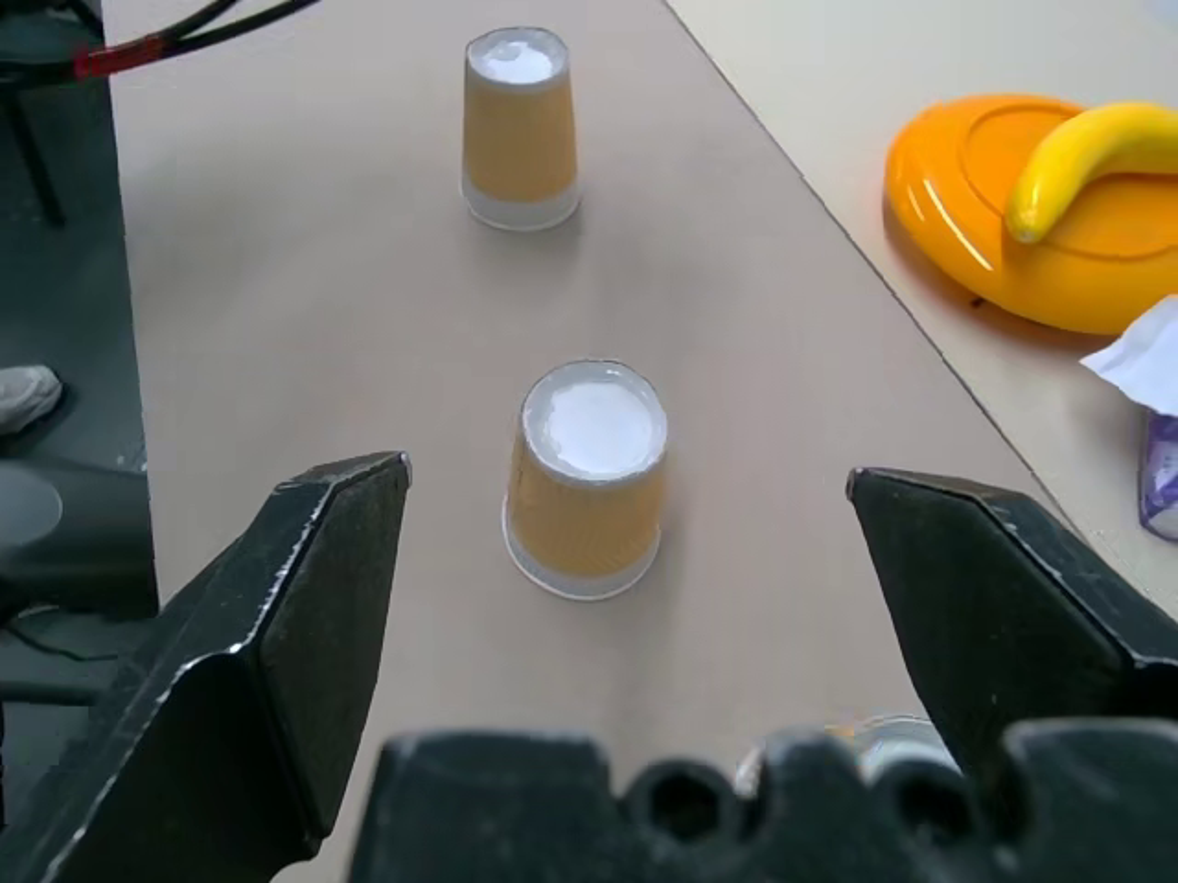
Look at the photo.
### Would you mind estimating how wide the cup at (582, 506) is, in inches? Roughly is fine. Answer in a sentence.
From the image, the width of the cup at (582, 506) is estimated at 2 in.

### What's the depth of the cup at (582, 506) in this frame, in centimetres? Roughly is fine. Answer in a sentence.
The depth of the cup at (582, 506) is 25 cm.

